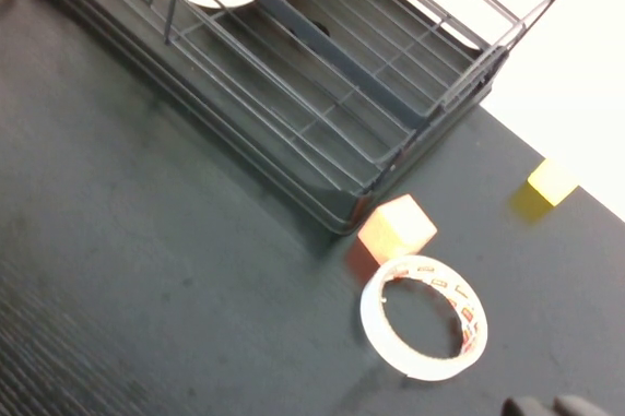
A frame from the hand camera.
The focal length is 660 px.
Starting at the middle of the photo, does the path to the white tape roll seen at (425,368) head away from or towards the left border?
away from
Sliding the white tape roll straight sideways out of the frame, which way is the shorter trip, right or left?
right
